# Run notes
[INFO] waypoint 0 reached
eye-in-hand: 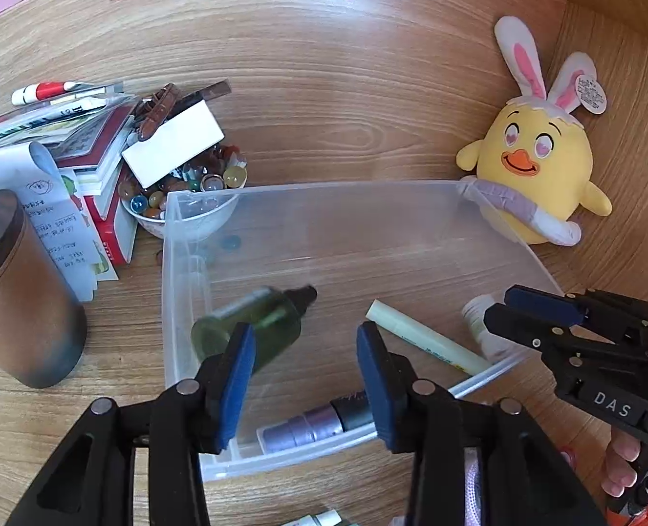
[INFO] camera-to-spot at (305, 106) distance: 26 centimeters
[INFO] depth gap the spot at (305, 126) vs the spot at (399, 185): 5 centimeters
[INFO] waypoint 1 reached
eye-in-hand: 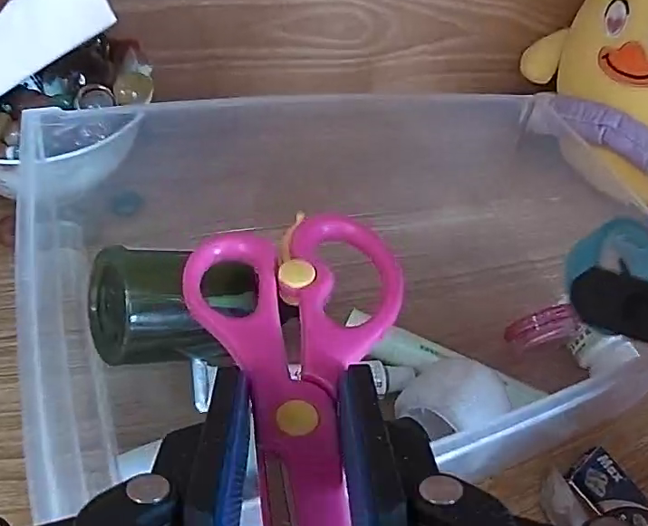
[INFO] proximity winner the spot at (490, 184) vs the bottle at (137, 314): the bottle at (137, 314)
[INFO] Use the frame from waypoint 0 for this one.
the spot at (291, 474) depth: 14 centimeters
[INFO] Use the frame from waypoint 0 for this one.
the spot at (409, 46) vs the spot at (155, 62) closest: the spot at (155, 62)
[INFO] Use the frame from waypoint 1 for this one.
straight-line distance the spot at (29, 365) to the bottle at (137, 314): 5 centimeters
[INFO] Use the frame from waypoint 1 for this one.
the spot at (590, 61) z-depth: 32 centimeters
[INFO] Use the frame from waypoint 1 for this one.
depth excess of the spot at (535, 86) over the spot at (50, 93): 19 centimeters
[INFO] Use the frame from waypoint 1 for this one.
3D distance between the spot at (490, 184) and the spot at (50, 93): 24 centimeters
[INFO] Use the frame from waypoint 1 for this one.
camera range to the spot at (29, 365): 12 centimeters
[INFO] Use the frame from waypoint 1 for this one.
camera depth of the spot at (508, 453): 20 centimeters
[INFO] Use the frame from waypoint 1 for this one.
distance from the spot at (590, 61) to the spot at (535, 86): 9 centimeters
